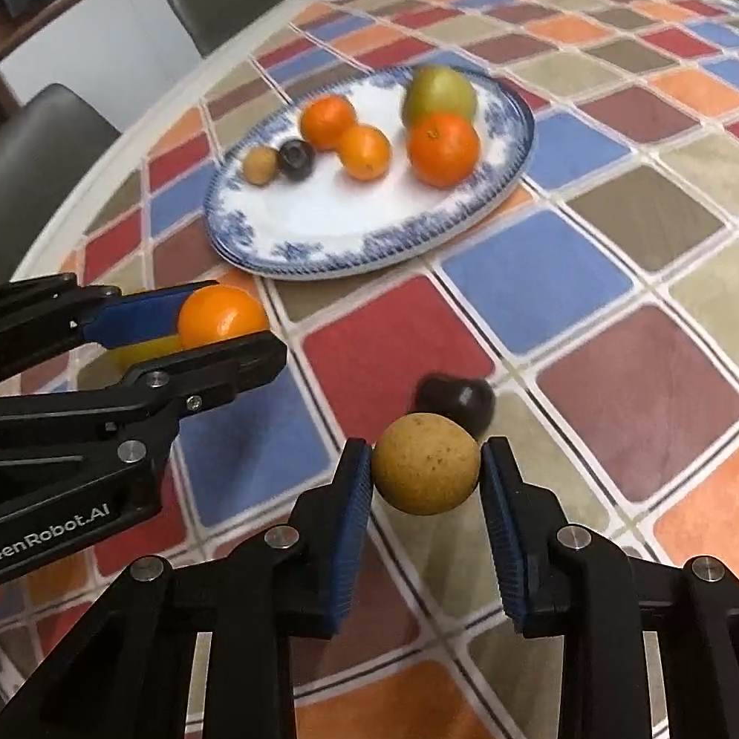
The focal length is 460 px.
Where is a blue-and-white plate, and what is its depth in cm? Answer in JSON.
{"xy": [330, 223], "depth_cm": 24.8}
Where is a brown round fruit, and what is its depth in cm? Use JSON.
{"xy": [425, 465], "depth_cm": 10.0}
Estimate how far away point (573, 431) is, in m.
0.163
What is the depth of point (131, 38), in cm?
78.3
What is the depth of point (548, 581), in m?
0.068
